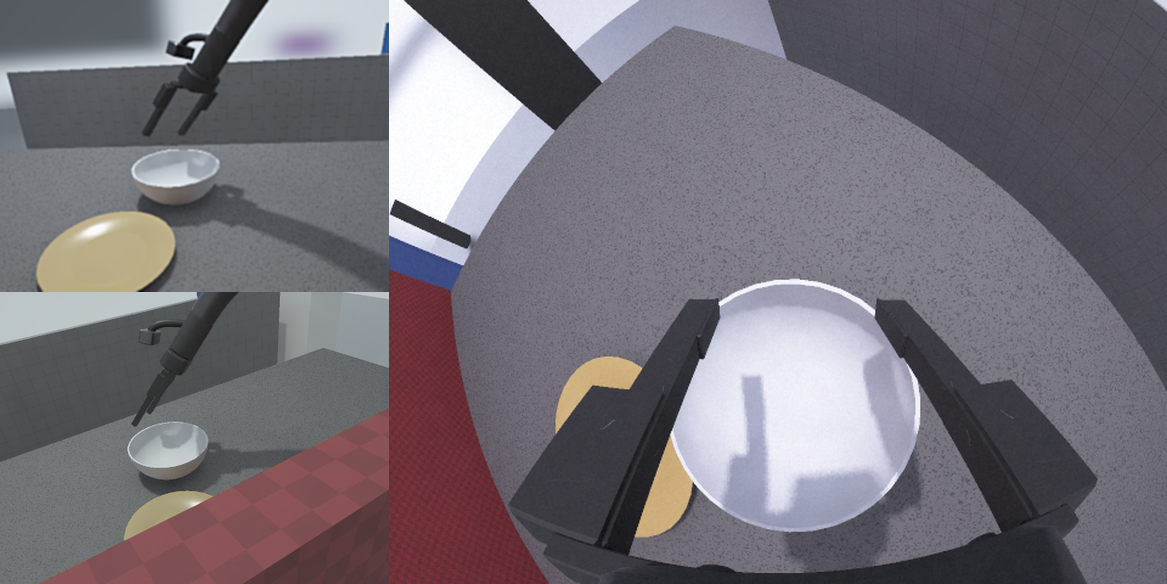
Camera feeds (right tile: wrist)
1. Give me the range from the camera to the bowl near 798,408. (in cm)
About 23.7 cm.
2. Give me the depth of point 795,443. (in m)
About 0.230 m.
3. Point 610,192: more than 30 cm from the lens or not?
Yes.
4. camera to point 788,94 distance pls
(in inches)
About 12.9 in.
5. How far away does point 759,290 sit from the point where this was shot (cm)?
About 20.9 cm.
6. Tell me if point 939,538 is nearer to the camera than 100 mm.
No.
